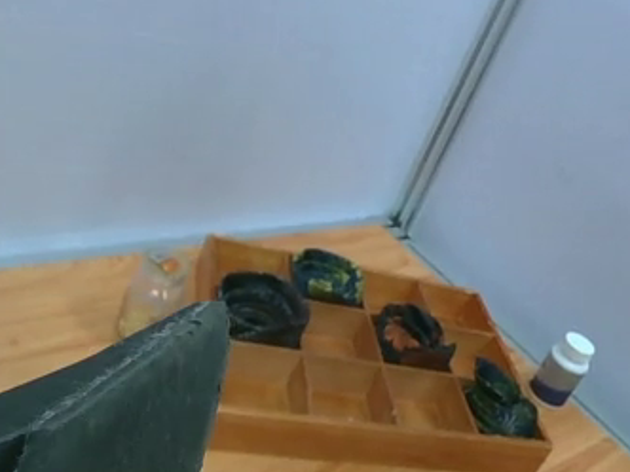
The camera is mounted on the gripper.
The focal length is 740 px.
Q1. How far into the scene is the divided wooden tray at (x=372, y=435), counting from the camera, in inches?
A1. 26.4

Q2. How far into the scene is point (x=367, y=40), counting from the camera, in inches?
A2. 36.2

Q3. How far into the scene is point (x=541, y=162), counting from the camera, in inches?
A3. 39.2

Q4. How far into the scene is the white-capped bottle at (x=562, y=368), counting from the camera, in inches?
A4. 32.8

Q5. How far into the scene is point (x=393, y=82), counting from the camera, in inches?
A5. 39.1

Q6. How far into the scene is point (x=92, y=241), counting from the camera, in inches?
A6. 33.5

